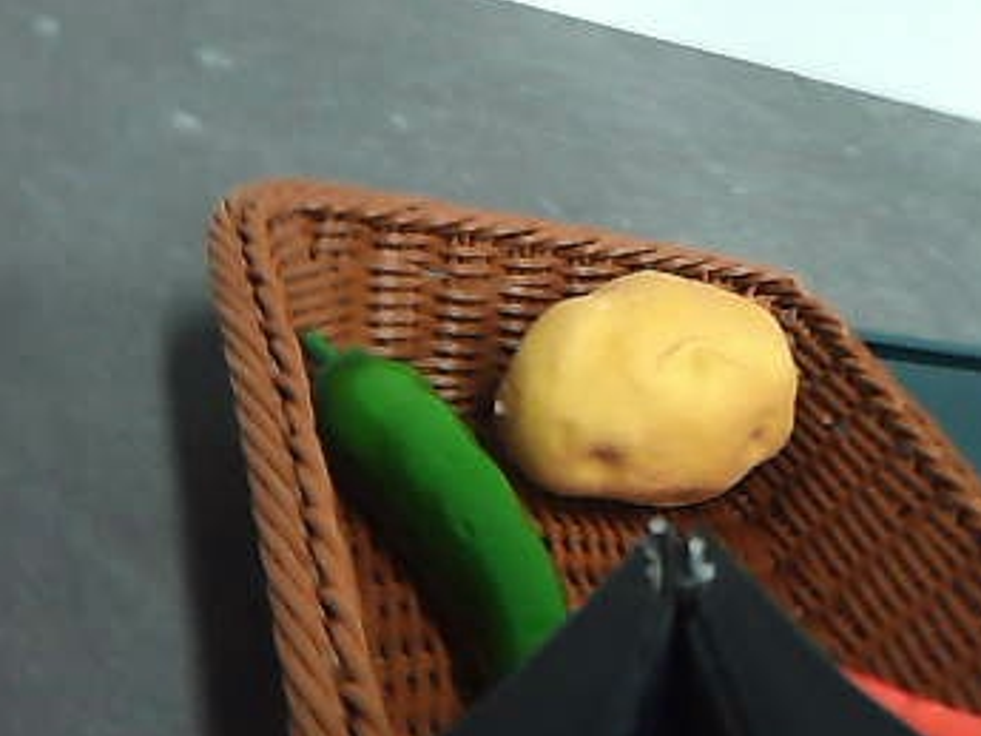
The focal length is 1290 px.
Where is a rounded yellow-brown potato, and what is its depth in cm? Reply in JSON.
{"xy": [646, 393], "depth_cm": 33.0}
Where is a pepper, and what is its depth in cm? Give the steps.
Location: (464, 535)
Opposite edges: (389, 514), (486, 454)
Span in the image = √((486 − 389)² + (514 − 454)²) = 114 px
Real span ≈ 2.6 cm
Distance from the camera = focal length × real span ÷ span in the image = 1290 × 2.6 ÷ 114 = 29.4 cm
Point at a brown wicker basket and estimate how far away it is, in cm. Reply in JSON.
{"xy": [880, 538], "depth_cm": 35.6}
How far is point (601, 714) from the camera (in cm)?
9.2
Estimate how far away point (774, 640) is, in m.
0.104
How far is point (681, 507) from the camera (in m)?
0.375
